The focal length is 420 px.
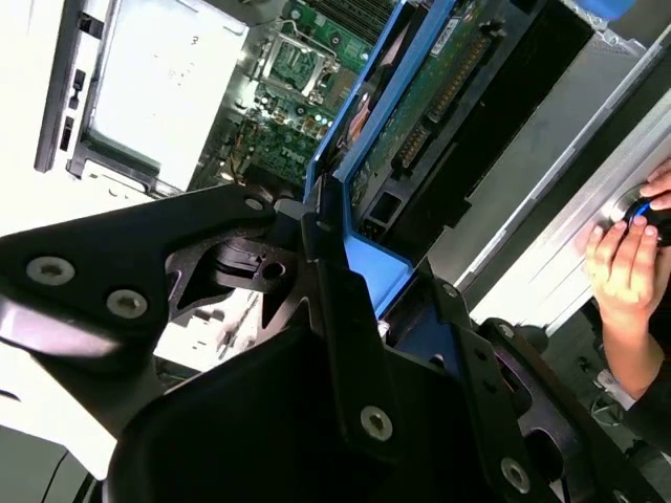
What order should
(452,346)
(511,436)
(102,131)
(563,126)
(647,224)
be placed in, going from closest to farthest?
(511,436) → (452,346) → (102,131) → (563,126) → (647,224)

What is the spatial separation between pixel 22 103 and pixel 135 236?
0.27m

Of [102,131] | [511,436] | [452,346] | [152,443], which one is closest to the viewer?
[152,443]

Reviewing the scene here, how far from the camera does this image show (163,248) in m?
0.08

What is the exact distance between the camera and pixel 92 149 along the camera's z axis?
29.4cm

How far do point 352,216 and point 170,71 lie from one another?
0.677ft

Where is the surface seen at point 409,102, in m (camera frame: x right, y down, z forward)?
(0.024, -0.048, 0.134)

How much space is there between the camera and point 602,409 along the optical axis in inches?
72.41

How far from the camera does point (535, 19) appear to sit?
10.7 cm

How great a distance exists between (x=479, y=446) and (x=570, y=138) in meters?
0.30

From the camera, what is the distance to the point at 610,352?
656mm

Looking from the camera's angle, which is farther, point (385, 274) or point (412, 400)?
point (385, 274)

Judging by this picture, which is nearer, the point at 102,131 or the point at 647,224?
the point at 102,131

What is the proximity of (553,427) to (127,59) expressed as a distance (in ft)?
1.00

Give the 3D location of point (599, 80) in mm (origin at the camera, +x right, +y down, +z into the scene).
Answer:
(202, -129, 313)

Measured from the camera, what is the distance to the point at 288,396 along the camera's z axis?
0.07 meters

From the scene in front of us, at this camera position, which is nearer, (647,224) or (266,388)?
(266,388)

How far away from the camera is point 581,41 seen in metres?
0.11

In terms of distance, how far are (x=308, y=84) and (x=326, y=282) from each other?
1.189 feet

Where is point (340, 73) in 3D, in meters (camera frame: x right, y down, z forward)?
(0.006, -0.174, 0.408)

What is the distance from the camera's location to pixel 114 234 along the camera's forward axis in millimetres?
79

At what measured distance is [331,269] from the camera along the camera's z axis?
0.10m

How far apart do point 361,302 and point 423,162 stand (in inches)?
2.20
